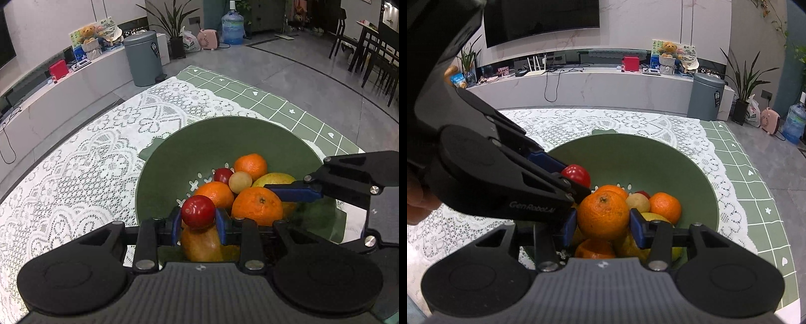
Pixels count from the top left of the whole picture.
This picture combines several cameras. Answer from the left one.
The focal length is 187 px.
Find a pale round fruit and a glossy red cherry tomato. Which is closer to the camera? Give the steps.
Pale round fruit: pixel (240, 182), depth ≈ 20.2 cm
Glossy red cherry tomato: pixel (197, 212), depth ≈ 14.2 cm
Depths: 14.2 < 20.2
Closer: glossy red cherry tomato
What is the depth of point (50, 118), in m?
1.00
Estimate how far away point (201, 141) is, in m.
0.23
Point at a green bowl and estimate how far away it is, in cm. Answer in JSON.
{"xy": [199, 141], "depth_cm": 23.4}
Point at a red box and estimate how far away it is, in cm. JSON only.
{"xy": [58, 69], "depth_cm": 93.4}
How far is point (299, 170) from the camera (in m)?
0.20
